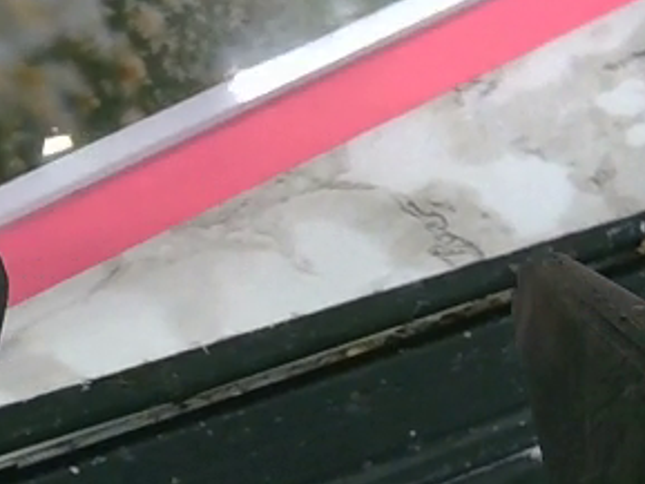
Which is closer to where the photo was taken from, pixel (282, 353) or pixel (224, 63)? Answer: The closer one is pixel (224, 63).
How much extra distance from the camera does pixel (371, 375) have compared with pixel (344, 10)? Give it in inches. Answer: Around 2.6 inches deeper.
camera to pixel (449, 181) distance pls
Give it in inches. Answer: The camera is 12.1 inches from pixel (449, 181).
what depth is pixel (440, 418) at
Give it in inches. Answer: Maybe 13.6 inches.
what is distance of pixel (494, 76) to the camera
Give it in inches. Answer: Close to 11.8 inches.
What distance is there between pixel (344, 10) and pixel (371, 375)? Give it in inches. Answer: Straight line: 5.4 inches.
